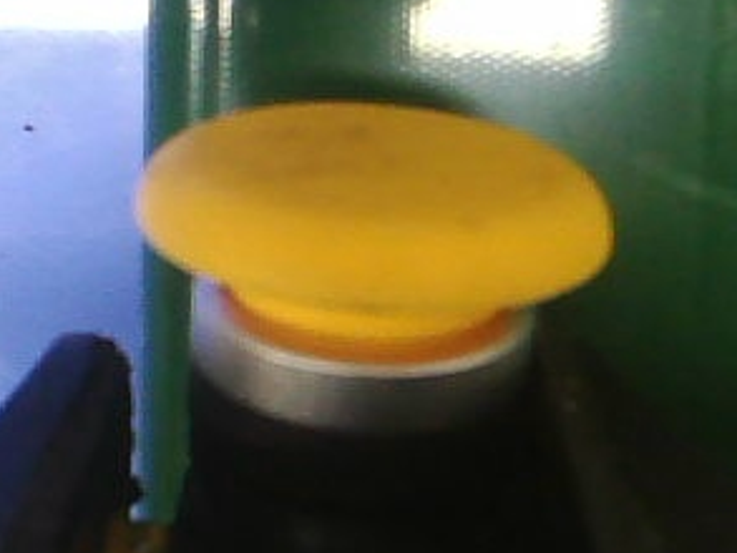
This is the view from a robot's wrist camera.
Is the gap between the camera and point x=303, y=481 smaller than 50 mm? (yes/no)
No
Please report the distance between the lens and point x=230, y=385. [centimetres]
10.6 cm
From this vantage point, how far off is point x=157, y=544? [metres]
0.114 m
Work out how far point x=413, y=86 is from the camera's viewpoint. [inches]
5.7 in
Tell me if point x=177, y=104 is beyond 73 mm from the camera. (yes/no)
Yes
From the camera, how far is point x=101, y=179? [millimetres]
210 mm
